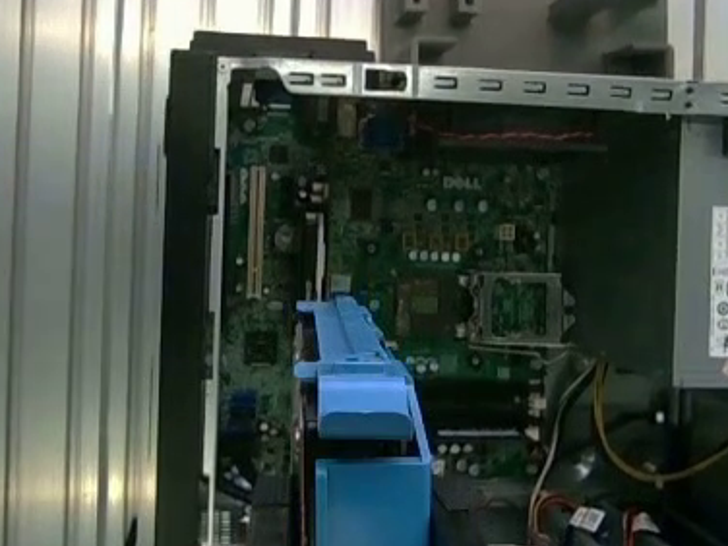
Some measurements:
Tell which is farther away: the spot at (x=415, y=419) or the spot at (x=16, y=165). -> The spot at (x=16, y=165), by depth.
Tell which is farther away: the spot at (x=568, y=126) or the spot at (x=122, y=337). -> The spot at (x=122, y=337), by depth.
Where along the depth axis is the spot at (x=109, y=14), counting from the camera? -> Looks like 19.6 inches.
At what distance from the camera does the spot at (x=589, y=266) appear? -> 19.7 inches from the camera.
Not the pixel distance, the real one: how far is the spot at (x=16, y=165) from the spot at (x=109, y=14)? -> ~4.7 inches
